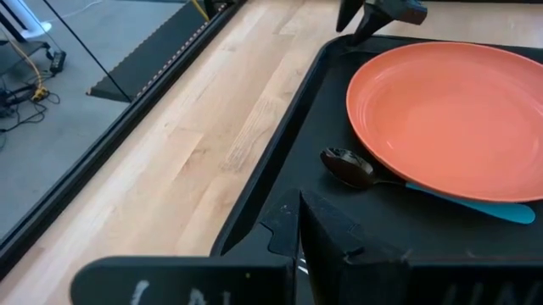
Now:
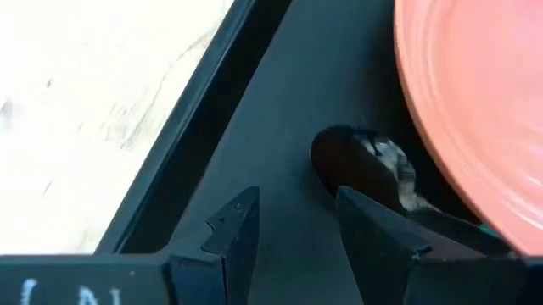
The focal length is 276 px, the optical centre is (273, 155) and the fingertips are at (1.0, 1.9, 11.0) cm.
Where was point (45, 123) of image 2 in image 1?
[203, 166]
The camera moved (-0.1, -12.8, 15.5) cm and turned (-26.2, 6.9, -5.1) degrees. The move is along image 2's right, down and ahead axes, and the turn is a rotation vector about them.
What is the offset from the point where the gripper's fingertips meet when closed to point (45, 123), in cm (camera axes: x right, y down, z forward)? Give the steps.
Same point in image 1: (203, 166)
Lens distortion: small
Corrected for the turn = (203, 166) rotated by (26.2, -6.9, 5.1) degrees = (162, 21)
Shift in x = 162 - 45 = 117 px
Pixels from centre = 162 - 273 = -111 px
Depth = (focal length * move right - pixels from centre * move ahead) / shift = (276 * (-0.1) - (-111) * 15.5) / 117 = (-27.6 - (-1720.5)) / 117 = 1692.9 / 117 = 14.5 cm
Right of the camera: about -12.2 cm
Down from the camera: about -1.7 cm
Offset = (right, down, depth) - fingertips = (-12.2, -1.7, 14.5) - (1.0, 1.9, 11.0) = (-13.2, -3.6, 3.5) cm
Between the fingers? no
